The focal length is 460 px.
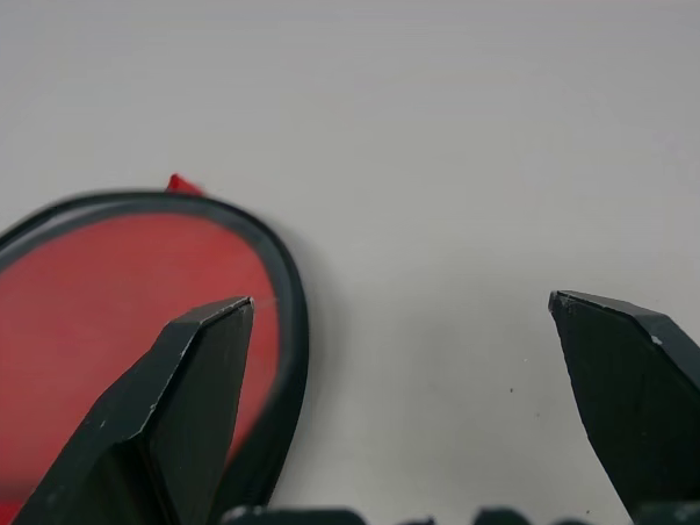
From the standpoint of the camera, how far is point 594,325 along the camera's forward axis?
0.085m

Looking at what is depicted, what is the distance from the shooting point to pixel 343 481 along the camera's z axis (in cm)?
14.8

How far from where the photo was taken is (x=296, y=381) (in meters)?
0.165

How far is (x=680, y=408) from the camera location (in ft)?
0.211

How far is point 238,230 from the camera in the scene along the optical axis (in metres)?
0.210

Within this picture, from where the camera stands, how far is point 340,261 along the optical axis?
198 mm

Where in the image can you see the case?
(100, 310)

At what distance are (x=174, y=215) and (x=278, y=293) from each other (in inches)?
2.85

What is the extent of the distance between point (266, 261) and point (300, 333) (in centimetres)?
3.8

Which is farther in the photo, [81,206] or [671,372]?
[81,206]

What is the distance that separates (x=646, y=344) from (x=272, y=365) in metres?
0.123

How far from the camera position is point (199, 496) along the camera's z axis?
0.227 feet

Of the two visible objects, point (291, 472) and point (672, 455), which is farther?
point (291, 472)

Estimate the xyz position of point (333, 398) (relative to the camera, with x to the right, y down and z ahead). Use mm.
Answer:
(-6, 49, 164)

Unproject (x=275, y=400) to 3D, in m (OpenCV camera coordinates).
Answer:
(-0.026, 0.047, 0.157)

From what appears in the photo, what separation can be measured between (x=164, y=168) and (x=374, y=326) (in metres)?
0.143

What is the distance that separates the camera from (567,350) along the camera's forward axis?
96 millimetres
